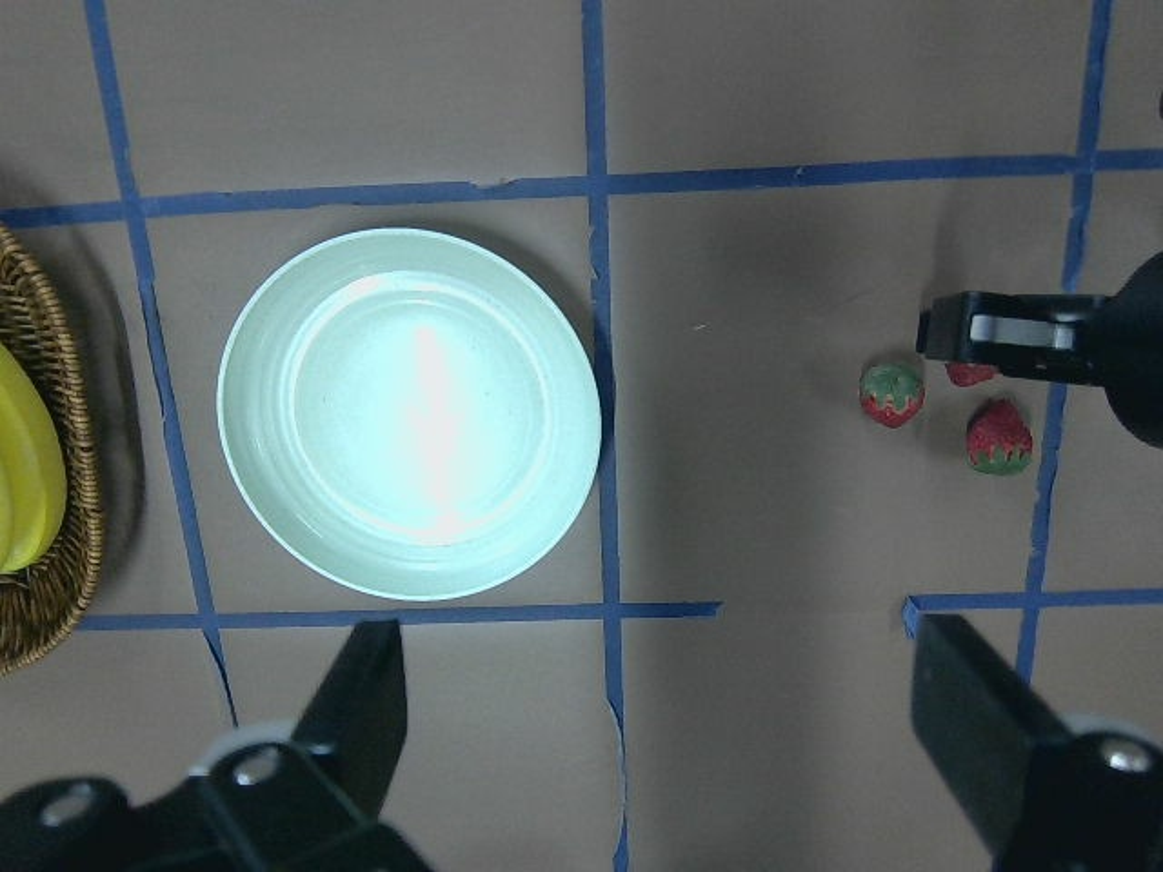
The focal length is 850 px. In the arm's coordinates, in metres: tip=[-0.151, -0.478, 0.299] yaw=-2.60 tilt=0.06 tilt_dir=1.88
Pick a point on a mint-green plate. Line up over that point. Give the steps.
Mint-green plate: at (409, 418)
Going straight down, the gripper lands at: (637, 358)
Gap right in the picture ≈ -0.124 m
Gap up in the picture ≈ -0.031 m
Picture right, in the arm's axes = (cos(yaw), sin(yaw)) = (cos(-2.60), sin(-2.60)) = (-0.857, -0.516)
Picture up, in the arm's axes = (-sin(yaw), cos(yaw)) = (0.516, -0.857)
Move = gap right · picture right + gap up · picture up = -0.124 · (-0.857, -0.516) + (-0.031) · (0.516, -0.857) = (0.090, 0.091) m
Target = tip + move = (-0.151, -0.478) + (0.090, 0.091) = (-0.061, -0.387) m
Distance to move = √(0.090² + 0.091²) = 0.128 m
Lined up to begin with (within 0.02 m)? 0.128 ≥ 0.02, so no
